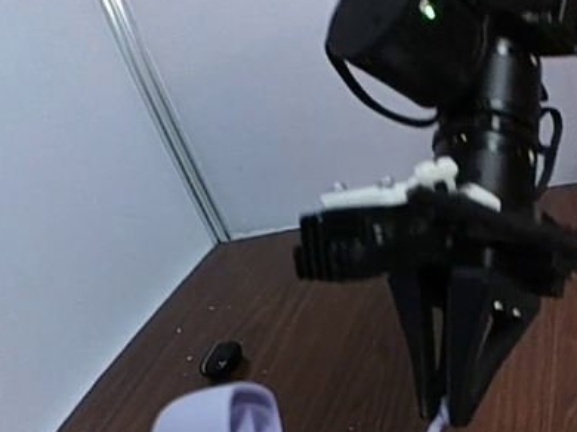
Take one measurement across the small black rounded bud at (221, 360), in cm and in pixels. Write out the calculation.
Actual span ≈ 5.4 cm
Endpoints: (206, 377), (238, 344)
Span in pixels = √((238 - 206)² + (377 - 344)²) = 46 px
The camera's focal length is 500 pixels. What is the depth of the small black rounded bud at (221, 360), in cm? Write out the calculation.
Distance from the camera = focal length × actual span / span in pixels = 500 × 5.4 / 46 = 58.7 cm
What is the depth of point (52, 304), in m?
0.632
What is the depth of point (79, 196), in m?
0.694
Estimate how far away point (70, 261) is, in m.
0.670
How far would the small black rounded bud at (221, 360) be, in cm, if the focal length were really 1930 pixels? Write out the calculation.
Distance from the camera = focal length × actual span / span in pixels = 1930 × 5.4 / 46 = 226.6 cm
